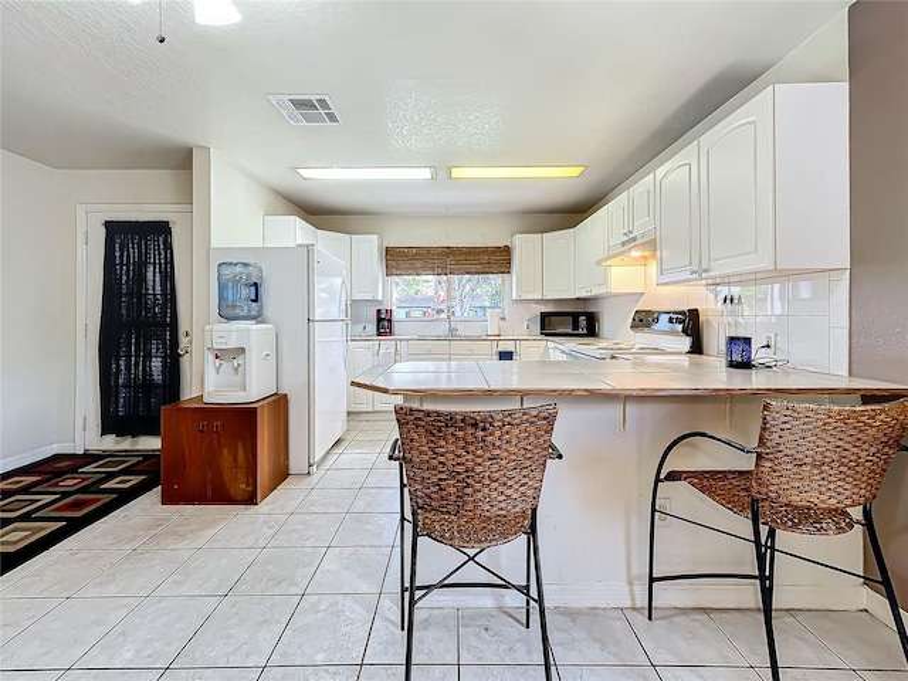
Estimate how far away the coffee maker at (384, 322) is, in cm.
568.0
